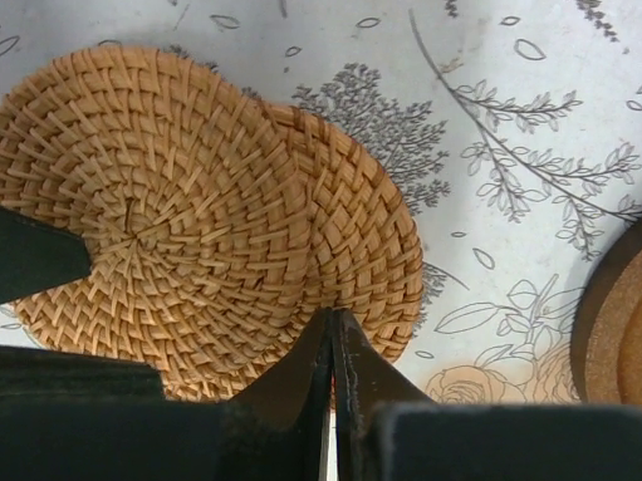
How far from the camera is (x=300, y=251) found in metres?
0.14

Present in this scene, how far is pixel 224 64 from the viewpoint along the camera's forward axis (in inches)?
5.38

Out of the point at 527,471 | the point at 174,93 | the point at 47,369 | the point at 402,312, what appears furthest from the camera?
the point at 402,312

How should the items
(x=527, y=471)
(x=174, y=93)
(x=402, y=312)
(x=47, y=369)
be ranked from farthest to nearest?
(x=402, y=312)
(x=174, y=93)
(x=47, y=369)
(x=527, y=471)

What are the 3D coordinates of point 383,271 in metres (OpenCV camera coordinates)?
(0.019, 0.009, 0.145)

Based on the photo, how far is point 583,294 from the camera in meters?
0.15

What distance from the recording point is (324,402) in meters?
0.08

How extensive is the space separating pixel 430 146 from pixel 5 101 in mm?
115

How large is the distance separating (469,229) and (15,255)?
124 millimetres

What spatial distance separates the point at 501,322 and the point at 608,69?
7.8cm

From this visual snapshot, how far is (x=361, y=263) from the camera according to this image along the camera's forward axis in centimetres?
14.3

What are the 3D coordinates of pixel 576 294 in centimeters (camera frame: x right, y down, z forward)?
(8.0, 1.7, 15.0)

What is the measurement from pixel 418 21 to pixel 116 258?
105 millimetres

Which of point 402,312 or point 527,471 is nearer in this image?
point 527,471

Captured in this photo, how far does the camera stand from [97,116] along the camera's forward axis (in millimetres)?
131

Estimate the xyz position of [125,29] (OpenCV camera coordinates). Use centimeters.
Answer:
(-5.3, -5.7, 13.6)

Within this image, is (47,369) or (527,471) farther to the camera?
(47,369)

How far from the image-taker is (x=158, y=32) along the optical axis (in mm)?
135

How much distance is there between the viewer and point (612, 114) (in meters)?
0.13

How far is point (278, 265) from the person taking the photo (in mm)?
138

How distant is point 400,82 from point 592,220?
2.75 inches

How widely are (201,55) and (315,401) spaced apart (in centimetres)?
10.0

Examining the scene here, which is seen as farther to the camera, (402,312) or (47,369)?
(402,312)
